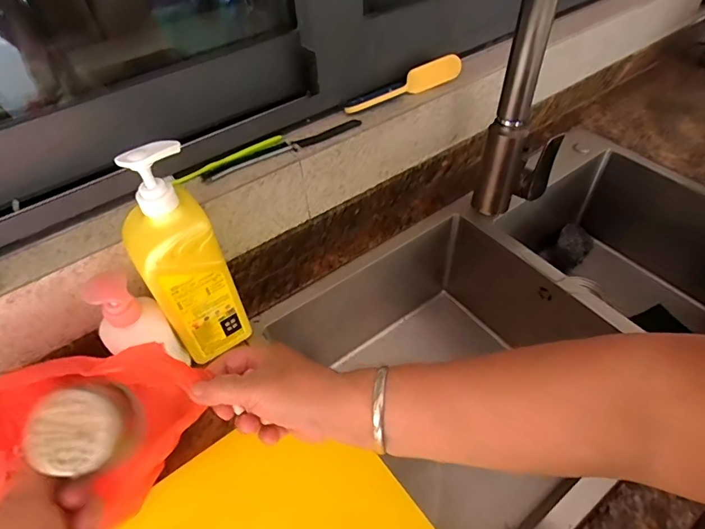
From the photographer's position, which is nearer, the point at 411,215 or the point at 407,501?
the point at 407,501

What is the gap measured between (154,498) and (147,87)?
46.5 centimetres

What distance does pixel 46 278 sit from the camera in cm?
49.3

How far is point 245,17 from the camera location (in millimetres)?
788

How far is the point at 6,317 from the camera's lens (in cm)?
49.0

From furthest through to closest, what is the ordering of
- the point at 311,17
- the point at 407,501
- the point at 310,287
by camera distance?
the point at 310,287
the point at 311,17
the point at 407,501

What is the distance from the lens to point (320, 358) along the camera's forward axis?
2.598 ft

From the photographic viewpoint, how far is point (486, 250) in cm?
74.8

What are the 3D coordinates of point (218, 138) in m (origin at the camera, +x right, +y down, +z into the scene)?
(-0.184, -0.174, 0.613)

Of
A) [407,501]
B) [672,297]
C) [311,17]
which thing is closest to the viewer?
[407,501]

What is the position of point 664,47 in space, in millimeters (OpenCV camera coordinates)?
(694, -482, 989)

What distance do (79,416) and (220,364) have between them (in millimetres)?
116

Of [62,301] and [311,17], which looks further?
[311,17]

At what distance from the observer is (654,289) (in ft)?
2.915

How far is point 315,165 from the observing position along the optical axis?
2.026 ft

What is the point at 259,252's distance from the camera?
0.655 meters

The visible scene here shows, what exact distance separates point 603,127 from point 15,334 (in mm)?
1048

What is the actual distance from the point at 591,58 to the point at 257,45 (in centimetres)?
81.9

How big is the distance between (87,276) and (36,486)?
0.247 m

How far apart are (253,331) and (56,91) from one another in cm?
44.3

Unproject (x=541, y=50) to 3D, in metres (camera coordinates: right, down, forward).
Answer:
(0.160, -0.182, 0.378)

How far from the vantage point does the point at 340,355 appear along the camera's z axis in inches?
32.22

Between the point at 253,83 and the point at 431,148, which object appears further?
the point at 431,148
